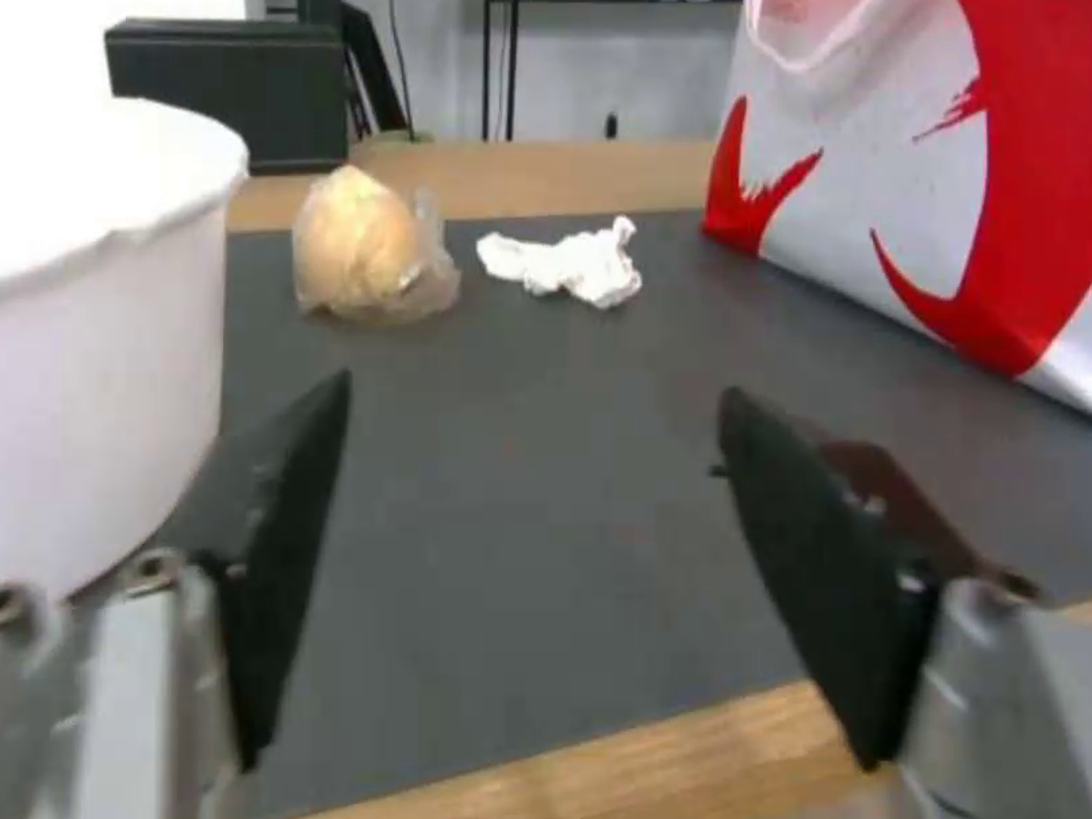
Depth to the balled plastic wrap at pixel x=367, y=255, please. In m, please. Roughly is fine. Format: JSON
=> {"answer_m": 0.37}
Tell me the actual length of the balled plastic wrap at pixel x=367, y=255. In m, please. Roughly is fine. Format: JSON
=> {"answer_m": 0.09}
Range to the crumpled tissue at pixel x=564, y=263? In m, please. Roughly is fine. Format: JSON
=> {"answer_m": 0.42}
